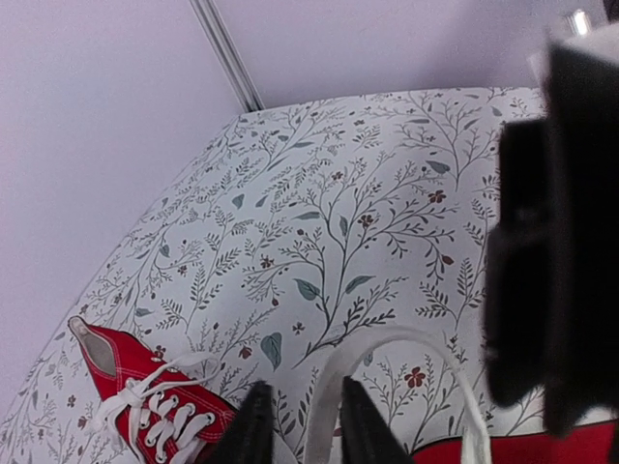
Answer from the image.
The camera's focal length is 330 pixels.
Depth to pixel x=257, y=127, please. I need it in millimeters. 591 millimeters
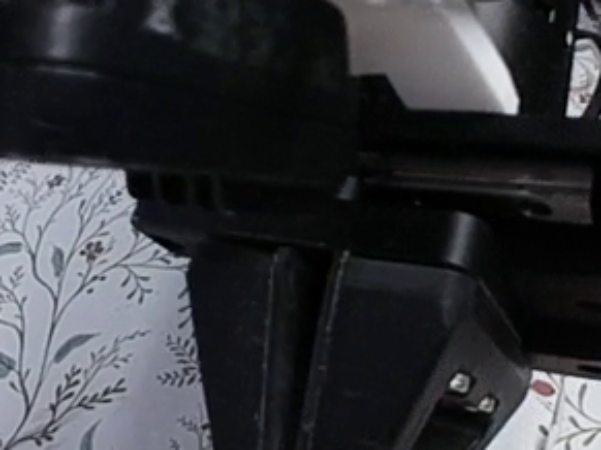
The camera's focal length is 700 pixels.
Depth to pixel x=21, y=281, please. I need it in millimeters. 395 millimeters
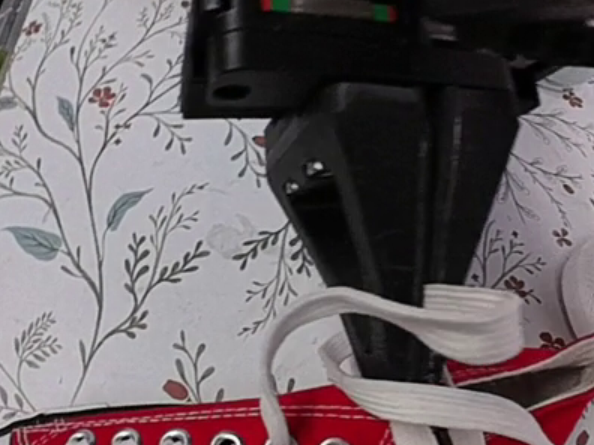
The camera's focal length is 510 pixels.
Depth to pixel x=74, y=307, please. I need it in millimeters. 206 millimeters
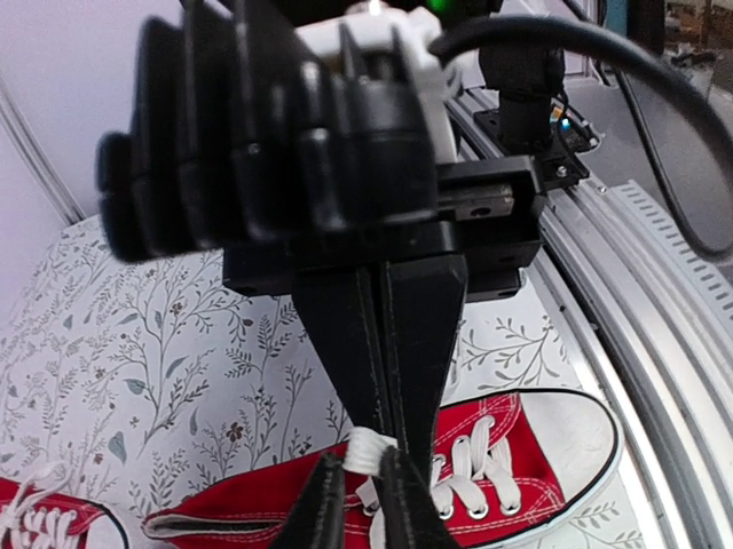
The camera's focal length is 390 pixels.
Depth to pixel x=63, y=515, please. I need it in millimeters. 170 millimeters
